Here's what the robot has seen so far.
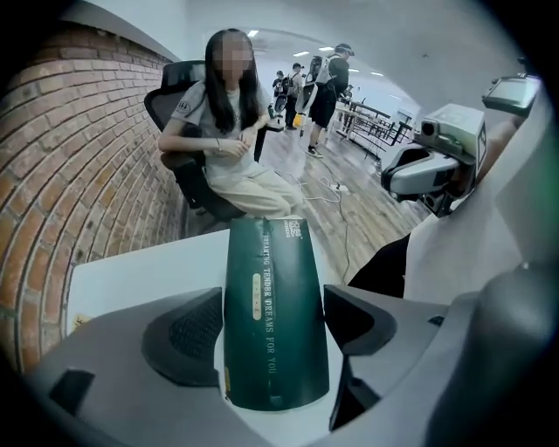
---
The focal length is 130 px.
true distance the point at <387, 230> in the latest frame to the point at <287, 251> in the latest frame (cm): 168.1
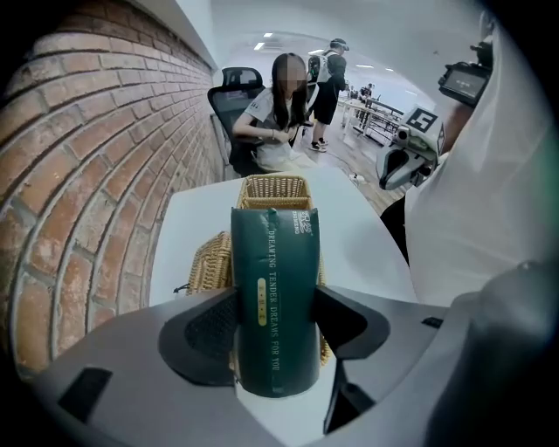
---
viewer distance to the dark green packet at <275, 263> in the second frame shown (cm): 9.0
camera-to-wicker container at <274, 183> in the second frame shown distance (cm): 27.1
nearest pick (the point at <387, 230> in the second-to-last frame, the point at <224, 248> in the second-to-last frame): point at <224, 248> in the second-to-last frame
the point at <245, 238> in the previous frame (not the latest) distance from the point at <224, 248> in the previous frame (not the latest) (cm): 11.5
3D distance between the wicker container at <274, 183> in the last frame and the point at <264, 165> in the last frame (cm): 70.7
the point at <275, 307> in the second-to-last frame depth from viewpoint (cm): 7.8
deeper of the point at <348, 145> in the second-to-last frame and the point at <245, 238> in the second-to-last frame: point at <348, 145> in the second-to-last frame
